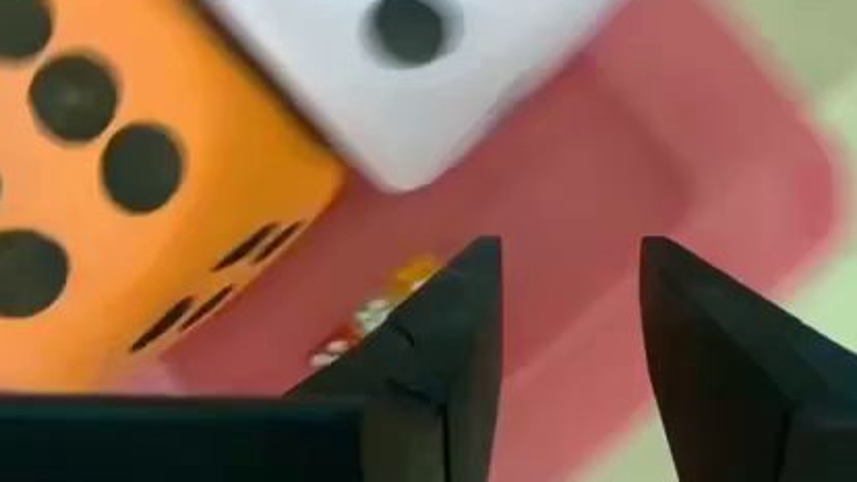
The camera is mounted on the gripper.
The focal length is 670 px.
After exchanging the two side halves of this picture, would the left half contain the part of the pink plastic bin at [665, 143]?

yes

If you covered the right half of this photo with your hand, would most of the pink plastic bin at [665, 143] still be visible?

no

